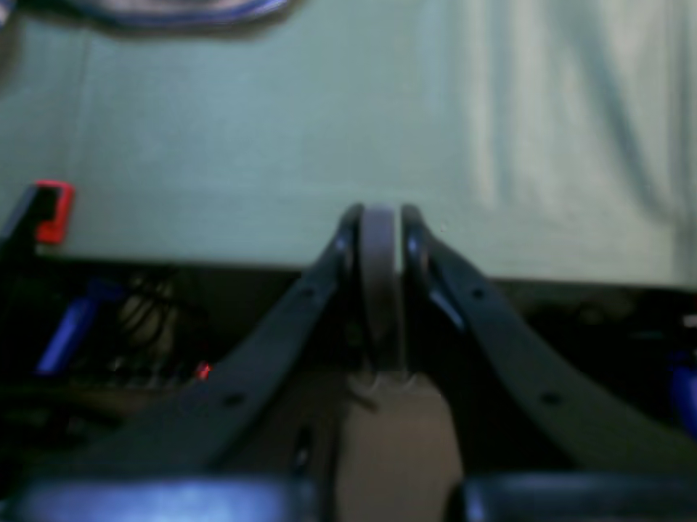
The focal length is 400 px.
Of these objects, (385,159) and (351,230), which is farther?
(385,159)

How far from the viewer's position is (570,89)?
22.3 cm

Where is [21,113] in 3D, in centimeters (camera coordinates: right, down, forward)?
(-18.8, -8.6, 25.2)

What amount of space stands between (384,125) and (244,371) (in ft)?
0.644

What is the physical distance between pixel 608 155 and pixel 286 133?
188mm

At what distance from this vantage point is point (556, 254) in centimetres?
21.0

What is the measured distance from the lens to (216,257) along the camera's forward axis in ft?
0.759

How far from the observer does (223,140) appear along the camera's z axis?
24.0 centimetres

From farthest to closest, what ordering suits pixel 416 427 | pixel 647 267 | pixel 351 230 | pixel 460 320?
pixel 416 427
pixel 647 267
pixel 351 230
pixel 460 320

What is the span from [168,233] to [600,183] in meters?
0.247

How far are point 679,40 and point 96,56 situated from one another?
35.6 cm

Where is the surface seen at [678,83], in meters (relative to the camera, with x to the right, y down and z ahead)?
(0.202, -0.109, 0.220)

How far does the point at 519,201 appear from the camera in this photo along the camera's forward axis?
0.215m

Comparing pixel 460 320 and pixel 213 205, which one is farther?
pixel 213 205

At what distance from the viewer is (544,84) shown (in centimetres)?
22.5

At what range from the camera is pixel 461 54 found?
22.9 centimetres

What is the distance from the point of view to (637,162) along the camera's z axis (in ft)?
0.703

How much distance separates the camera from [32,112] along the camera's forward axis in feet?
0.826

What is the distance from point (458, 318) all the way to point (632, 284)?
7.49 inches

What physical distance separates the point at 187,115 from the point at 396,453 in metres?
0.867

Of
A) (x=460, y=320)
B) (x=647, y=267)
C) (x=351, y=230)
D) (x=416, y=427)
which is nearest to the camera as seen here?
(x=460, y=320)

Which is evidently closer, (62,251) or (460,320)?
(460,320)

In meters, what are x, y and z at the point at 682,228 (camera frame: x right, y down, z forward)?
(0.192, -0.019, 0.207)
